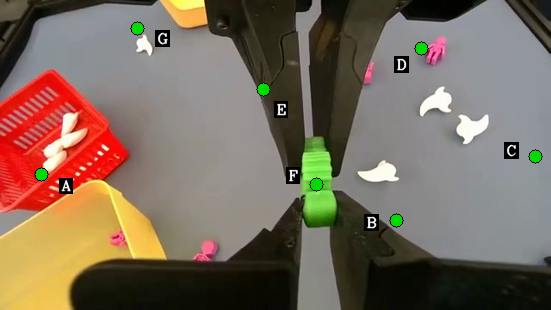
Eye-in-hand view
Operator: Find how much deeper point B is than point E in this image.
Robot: 4.8 in
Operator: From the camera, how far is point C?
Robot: 9.3 in
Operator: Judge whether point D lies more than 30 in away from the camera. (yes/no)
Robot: no
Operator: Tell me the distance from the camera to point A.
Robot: 12.6 in
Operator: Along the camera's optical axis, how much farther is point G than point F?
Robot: 13.5 in
